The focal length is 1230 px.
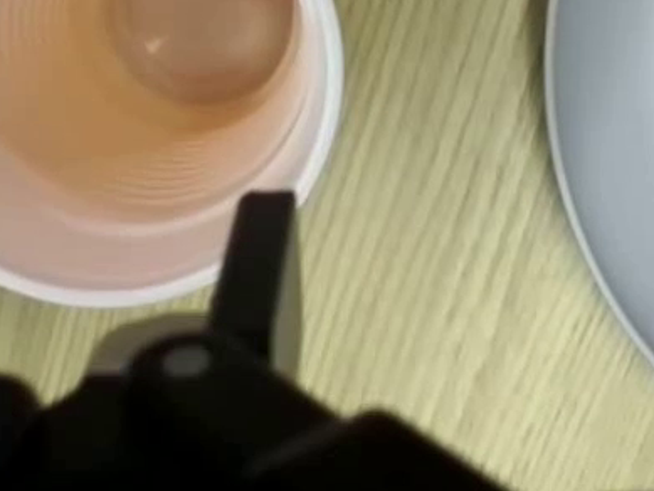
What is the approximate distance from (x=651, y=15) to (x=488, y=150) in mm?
60

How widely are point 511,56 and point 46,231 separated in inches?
5.95

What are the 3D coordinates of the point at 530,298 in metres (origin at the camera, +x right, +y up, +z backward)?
(0.061, -0.015, -0.367)

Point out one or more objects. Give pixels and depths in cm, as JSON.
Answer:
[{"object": "orange cup", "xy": [96, 59], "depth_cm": 33.3}]

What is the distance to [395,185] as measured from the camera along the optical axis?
0.360m

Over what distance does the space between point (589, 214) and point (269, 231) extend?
224 millimetres

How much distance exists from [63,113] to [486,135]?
0.401 feet

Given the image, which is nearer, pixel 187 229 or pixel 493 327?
pixel 187 229

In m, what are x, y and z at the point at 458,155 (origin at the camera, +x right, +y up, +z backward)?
(0.038, 0.026, -0.356)

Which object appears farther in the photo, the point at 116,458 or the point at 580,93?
the point at 580,93

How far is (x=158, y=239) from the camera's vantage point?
0.866ft

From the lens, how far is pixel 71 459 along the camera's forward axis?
0.378 feet

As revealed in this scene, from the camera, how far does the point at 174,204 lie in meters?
0.283

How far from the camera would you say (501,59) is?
0.348 meters

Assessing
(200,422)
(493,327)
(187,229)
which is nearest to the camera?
(200,422)

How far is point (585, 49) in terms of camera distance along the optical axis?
13.35 inches

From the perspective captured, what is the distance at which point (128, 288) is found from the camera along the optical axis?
0.802 ft

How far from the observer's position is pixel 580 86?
0.342 meters
